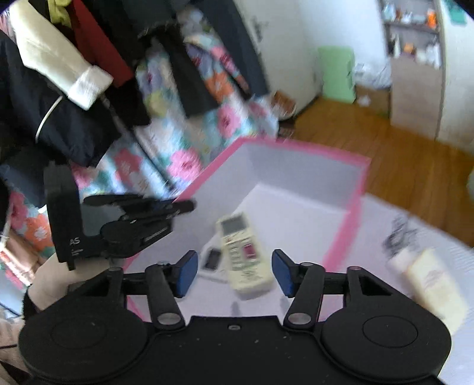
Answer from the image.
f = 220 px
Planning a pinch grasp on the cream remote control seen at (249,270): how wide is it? 50 millimetres
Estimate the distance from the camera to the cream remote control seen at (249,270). 255 millimetres
